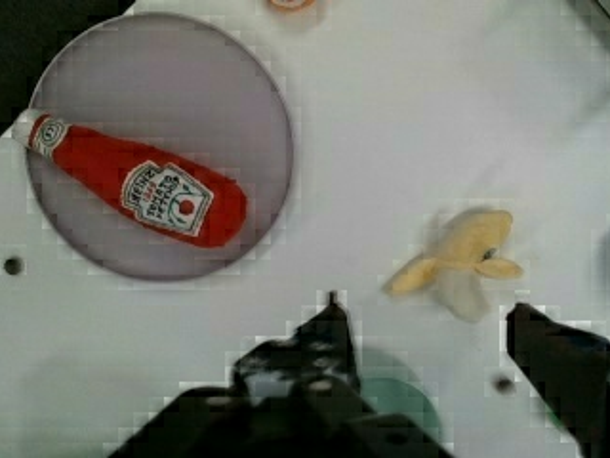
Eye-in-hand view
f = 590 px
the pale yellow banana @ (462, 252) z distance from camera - 22.3 in
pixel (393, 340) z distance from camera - 22.3 in
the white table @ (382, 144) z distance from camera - 22.5 in
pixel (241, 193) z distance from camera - 21.5 in
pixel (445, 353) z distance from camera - 22.3 in
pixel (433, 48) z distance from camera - 22.7 in
